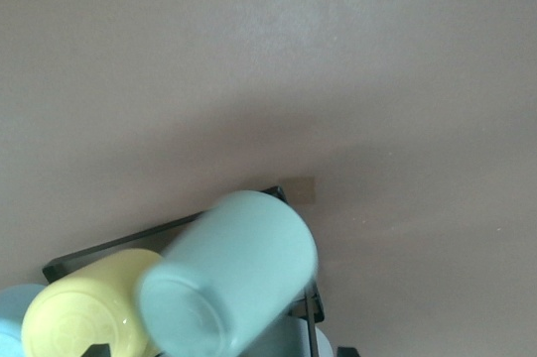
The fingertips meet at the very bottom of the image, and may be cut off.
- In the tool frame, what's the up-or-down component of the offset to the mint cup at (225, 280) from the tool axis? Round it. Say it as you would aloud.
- Up three centimetres
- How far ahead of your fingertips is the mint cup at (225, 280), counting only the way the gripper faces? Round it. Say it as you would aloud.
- Two centimetres
